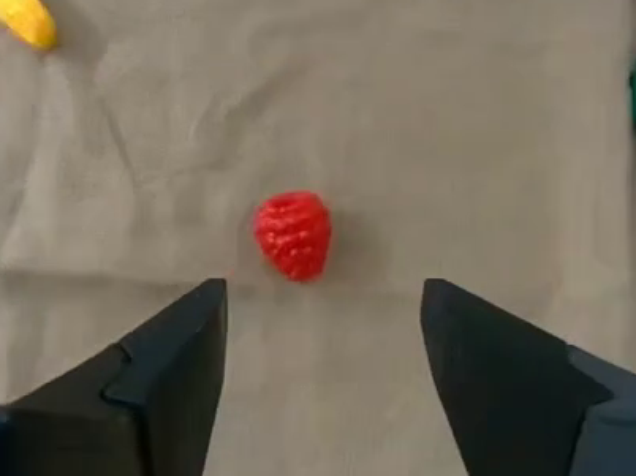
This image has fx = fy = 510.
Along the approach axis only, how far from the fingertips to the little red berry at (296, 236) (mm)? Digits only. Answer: 41
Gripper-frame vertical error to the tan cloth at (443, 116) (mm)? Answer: 28 up
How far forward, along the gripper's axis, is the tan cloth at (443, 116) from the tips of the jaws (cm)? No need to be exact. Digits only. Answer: 8
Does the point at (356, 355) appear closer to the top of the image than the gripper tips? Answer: no
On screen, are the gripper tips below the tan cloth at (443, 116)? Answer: yes
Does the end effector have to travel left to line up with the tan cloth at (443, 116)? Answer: no
